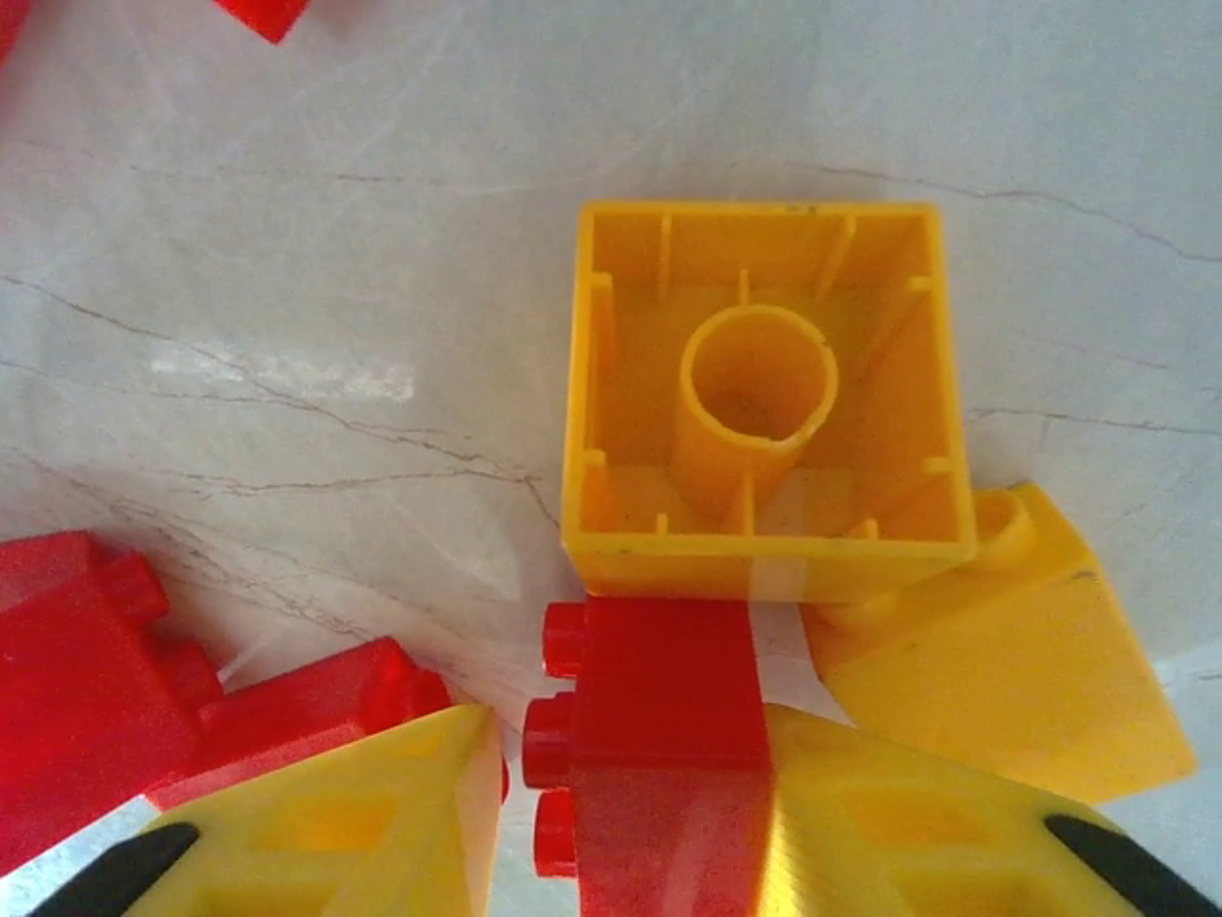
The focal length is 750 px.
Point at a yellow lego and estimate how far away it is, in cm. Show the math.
Position in the image: (766, 310)
Edges: (570, 401), (958, 404)
Apparent size = √((958 − 570)² + (404 − 401)²) = 388 px
Real size ≈ 3.1 cm
Distance from the camera = focal length × real size ÷ apparent size = 750 × 3.1 ÷ 388 = 6.0 cm
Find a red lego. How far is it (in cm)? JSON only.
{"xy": [652, 763], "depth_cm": 6.9}
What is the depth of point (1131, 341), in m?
0.078
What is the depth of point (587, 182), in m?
0.074
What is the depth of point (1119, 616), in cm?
8.0
